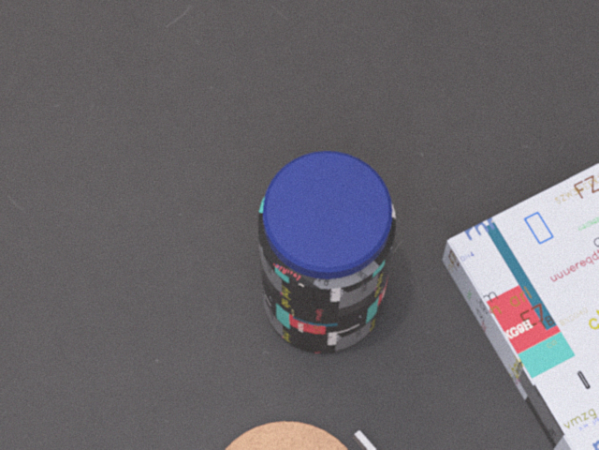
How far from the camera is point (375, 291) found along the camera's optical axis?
84.1 cm

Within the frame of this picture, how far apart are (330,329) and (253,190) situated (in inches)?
4.95

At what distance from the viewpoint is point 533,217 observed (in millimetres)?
910

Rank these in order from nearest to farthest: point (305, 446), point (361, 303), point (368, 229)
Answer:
point (368, 229) → point (361, 303) → point (305, 446)

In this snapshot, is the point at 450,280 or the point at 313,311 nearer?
the point at 313,311

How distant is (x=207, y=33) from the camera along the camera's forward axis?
3.250 ft

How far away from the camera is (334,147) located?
3.161ft

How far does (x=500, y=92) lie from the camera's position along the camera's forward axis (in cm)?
97.7

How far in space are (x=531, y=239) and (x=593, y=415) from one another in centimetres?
10.8

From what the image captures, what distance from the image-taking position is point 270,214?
79.1 centimetres

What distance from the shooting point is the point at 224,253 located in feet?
3.082

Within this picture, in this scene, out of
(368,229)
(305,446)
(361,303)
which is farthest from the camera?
(305,446)

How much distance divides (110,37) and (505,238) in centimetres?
28.1

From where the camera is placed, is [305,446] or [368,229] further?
[305,446]

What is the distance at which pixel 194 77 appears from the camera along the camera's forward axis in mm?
980

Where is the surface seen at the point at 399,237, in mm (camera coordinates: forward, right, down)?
(943, 60, 8)

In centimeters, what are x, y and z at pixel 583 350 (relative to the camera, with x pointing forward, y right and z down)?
(88.3, 16.0, 7.0)

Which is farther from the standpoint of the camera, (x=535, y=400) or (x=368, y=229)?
(x=535, y=400)

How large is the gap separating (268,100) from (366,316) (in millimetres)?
174

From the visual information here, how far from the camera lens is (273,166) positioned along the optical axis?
95.9 cm

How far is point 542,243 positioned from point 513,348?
0.065 meters

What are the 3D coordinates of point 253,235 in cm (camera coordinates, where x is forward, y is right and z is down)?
(94.3, -2.8, 0.6)

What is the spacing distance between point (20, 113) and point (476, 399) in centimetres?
32.9
